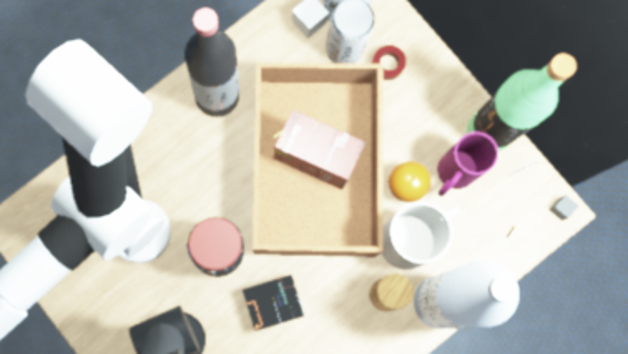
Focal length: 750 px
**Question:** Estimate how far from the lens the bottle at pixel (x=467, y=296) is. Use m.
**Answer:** approx. 0.97 meters

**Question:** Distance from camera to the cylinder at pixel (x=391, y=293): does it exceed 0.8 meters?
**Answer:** yep

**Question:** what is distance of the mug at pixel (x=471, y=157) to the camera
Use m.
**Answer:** approx. 1.27 meters

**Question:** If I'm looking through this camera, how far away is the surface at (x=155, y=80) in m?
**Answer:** approx. 2.23 meters

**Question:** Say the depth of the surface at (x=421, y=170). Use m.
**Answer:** approx. 1.21 meters

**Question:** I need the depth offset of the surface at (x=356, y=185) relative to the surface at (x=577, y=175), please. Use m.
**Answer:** approx. -0.68 meters

